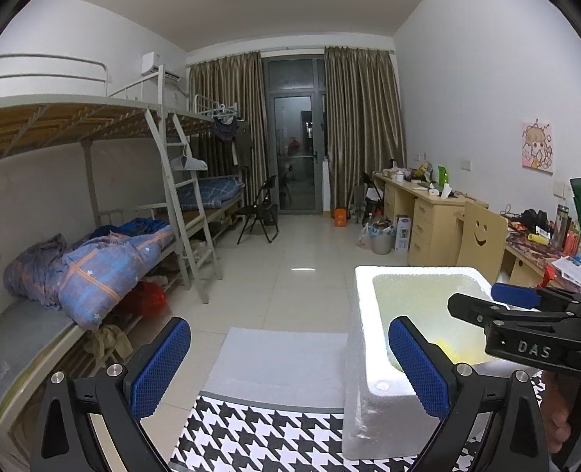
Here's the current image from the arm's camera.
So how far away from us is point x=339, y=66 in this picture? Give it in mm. 2909 millimetres
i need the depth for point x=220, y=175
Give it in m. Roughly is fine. 3.61 metres
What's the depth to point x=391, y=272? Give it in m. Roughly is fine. 0.26 metres
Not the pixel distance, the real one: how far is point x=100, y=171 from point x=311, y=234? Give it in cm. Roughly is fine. 258 centimetres
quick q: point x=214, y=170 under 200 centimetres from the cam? No
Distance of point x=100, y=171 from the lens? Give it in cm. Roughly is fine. 176 centimetres
